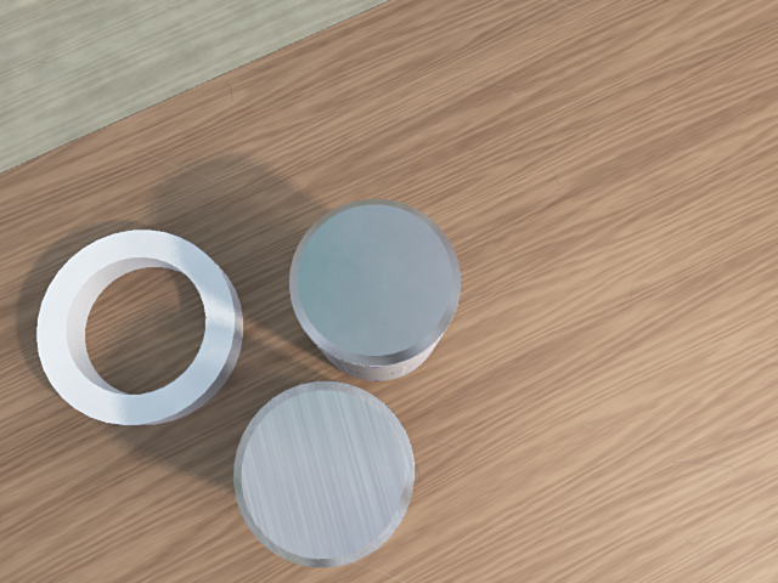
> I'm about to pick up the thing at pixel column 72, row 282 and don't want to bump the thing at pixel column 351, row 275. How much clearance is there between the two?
4 cm
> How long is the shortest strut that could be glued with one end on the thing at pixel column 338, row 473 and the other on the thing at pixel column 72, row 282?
4 cm
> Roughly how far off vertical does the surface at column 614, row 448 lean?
90 degrees
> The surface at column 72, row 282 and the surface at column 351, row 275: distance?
18 cm
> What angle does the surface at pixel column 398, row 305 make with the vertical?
90 degrees
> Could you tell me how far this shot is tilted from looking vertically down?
11 degrees
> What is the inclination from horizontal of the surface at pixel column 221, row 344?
0 degrees
